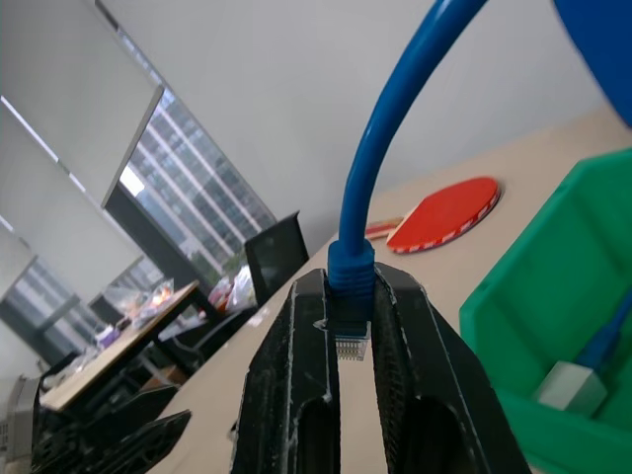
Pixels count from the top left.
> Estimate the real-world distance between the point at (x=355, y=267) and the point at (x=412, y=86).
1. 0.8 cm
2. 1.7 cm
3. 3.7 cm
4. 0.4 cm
3
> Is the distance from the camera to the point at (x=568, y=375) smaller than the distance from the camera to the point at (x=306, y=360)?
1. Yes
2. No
2
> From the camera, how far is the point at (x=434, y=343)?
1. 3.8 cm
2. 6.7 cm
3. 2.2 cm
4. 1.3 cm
2
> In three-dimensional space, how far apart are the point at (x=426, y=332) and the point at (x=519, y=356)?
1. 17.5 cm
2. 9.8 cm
1
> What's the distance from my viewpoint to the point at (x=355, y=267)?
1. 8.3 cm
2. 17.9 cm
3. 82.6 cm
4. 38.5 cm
1
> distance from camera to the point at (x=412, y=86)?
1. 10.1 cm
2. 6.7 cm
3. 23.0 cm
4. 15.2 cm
2
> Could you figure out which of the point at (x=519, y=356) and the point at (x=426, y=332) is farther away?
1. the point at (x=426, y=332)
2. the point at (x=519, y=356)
2
